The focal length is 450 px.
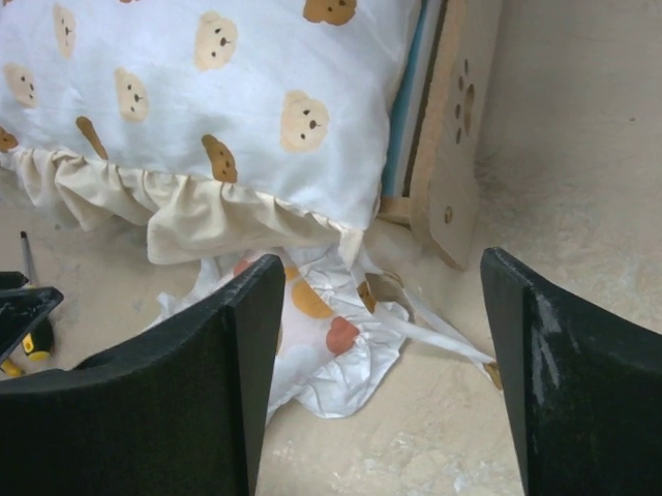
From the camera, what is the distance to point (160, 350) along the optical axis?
0.081 metres

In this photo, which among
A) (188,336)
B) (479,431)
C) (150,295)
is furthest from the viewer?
(150,295)

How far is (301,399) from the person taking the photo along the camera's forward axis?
436mm

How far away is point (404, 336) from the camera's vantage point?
413 mm

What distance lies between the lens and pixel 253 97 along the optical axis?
0.316m

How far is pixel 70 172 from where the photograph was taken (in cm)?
44.2

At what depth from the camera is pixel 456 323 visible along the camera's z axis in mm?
394

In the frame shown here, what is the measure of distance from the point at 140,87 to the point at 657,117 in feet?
1.411

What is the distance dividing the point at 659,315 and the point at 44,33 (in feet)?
1.827

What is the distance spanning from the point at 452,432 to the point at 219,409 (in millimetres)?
324

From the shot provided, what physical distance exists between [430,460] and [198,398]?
1.110ft

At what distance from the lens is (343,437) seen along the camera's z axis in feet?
1.345

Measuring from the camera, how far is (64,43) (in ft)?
1.289

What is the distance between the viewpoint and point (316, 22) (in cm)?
30.3

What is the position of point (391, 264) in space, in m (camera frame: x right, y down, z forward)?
(0.060, 0.016, 0.440)

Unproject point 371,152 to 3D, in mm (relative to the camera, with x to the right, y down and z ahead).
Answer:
(28, -63, 296)

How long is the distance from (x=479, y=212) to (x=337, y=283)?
15.0 cm

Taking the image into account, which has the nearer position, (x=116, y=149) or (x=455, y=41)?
(x=455, y=41)

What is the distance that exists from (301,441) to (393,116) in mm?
308

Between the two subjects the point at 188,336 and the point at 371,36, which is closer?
the point at 188,336

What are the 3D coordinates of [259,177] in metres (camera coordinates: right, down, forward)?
(-0.051, -0.051, 0.335)

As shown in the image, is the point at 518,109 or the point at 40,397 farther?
the point at 518,109

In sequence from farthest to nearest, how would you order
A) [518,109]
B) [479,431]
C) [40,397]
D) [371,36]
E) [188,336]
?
[518,109] → [479,431] → [371,36] → [188,336] → [40,397]
